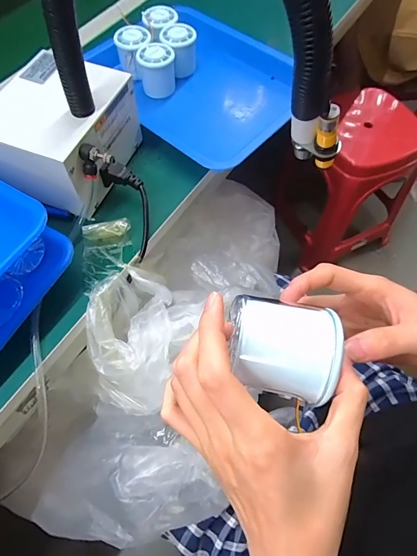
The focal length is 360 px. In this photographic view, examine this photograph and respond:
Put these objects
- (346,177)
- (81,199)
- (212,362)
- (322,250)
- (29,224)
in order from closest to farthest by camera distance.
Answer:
(212,362)
(29,224)
(81,199)
(346,177)
(322,250)

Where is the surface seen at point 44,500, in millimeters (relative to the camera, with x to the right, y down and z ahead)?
(-225, 304, 493)

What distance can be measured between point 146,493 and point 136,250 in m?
0.284

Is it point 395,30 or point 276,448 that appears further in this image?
point 395,30

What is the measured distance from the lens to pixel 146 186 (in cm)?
49.2

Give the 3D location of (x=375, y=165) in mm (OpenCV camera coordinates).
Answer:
(416, -281, 896)

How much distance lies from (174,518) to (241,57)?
0.674 meters

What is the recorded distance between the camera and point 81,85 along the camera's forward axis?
37.7 cm

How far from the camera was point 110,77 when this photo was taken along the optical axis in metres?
0.426

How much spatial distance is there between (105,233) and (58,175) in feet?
0.268

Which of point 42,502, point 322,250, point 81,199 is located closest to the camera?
point 81,199

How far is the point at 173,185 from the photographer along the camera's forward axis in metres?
0.495

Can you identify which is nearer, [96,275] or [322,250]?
[96,275]

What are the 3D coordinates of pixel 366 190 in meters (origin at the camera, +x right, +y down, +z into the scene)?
(0.414, -0.231, 0.945)

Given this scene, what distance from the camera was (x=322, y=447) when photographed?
7.18 inches

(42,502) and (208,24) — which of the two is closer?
(42,502)

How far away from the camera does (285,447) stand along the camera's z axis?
0.169 meters

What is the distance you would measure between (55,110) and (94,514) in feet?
1.534

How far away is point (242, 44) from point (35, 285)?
504mm

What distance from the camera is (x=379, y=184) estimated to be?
37.00 inches

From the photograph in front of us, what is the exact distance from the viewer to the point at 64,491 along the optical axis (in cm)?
48.4

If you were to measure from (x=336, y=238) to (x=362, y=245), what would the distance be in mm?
120

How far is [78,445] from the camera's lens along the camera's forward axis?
1.679 ft
